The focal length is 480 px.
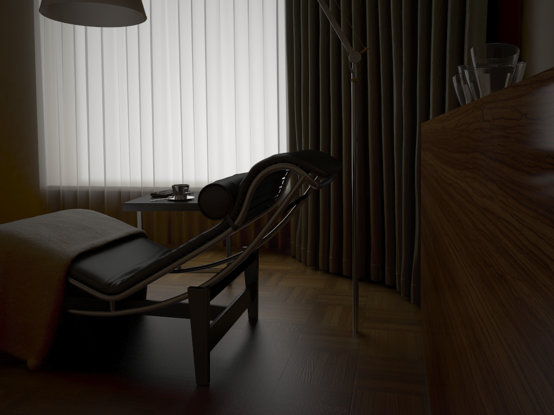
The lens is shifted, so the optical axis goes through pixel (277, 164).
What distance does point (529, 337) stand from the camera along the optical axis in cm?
36

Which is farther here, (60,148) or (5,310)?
(60,148)

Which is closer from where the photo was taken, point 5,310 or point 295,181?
point 5,310

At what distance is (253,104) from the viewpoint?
3.46 metres

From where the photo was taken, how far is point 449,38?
7.03 ft

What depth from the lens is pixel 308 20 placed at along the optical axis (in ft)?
9.89

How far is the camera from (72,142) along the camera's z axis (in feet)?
12.7

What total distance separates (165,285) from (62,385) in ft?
3.68

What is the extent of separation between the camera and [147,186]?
12.2 feet

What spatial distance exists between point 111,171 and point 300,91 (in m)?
1.66

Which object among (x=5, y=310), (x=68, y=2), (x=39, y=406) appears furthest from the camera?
(x=68, y=2)

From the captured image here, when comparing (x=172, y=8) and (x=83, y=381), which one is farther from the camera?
(x=172, y=8)

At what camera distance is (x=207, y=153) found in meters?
3.55

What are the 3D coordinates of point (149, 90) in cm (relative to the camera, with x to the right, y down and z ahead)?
(-99, -57, 368)

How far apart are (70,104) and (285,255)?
2101 mm

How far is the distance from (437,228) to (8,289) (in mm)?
1606

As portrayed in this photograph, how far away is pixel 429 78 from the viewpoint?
7.56ft

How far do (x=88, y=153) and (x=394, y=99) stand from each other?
8.12 feet

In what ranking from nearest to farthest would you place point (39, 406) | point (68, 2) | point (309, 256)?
1. point (39, 406)
2. point (68, 2)
3. point (309, 256)

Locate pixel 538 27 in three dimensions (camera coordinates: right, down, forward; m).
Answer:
(1.00, -0.53, 1.84)

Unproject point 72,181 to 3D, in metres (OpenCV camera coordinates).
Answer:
(-1.66, 0.14, 3.88)

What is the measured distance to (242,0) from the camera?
347 cm

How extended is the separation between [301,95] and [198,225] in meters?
1.27
